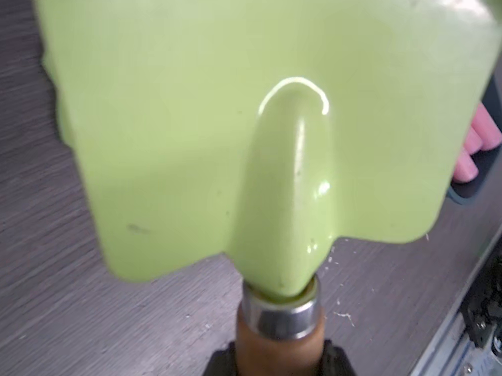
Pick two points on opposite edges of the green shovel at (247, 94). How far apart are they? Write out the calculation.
Actual span ≈ 7.1 cm
Edge pixels: (56, 94), (481, 94)
Apparent span = 481 - 56 = 425 px
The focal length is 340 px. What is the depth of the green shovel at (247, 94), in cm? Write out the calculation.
Depth = focal length × actual span / apparent span = 340 × 7.1 / 425 = 5.7 cm
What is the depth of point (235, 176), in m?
0.062
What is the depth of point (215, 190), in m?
0.063
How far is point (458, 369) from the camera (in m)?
0.416
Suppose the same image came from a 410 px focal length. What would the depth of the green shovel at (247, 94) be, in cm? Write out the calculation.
Depth = focal length × actual span / apparent span = 410 × 7.1 / 425 = 6.8 cm
